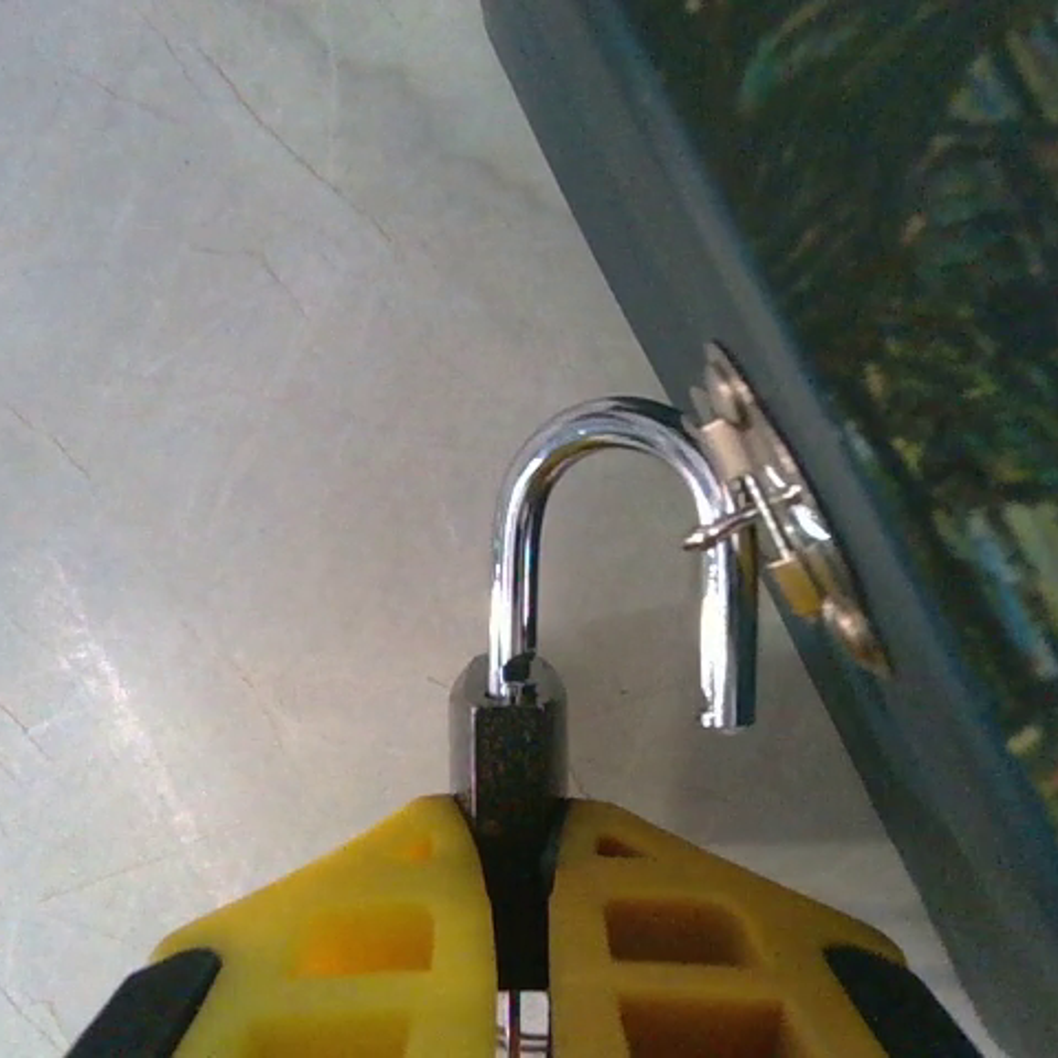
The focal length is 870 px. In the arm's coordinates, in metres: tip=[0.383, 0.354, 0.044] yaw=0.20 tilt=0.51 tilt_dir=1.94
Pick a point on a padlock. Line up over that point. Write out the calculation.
Padlock: pixel (538, 706)
Where the gripper would land: (536, 796)
Error right in the picture ≈ 0.002 m
Error up in the picture ≈ 0.017 m
Picture right, in the arm's axes = (cos(yaw), sin(yaw)) = (cos(0.20), sin(0.20)) = (0.980, 0.199)
Picture up, in the arm's axes = (-sin(yaw), cos(yaw)) = (-0.199, 0.980)
Move = error right × picture right + error up × picture up = 0.002 × (0.980, 0.199) + 0.017 × (-0.199, 0.980) = (-0.001, 0.017) m
Goal = tip + move = (0.383, 0.354) + (-0.001, 0.017) = (0.382, 0.371) m
Length of the move = √((-0.001)² + 0.017²) = 0.017 m
Lined up before moving (within 0.02 m)? 0.017 < 0.02, so yes
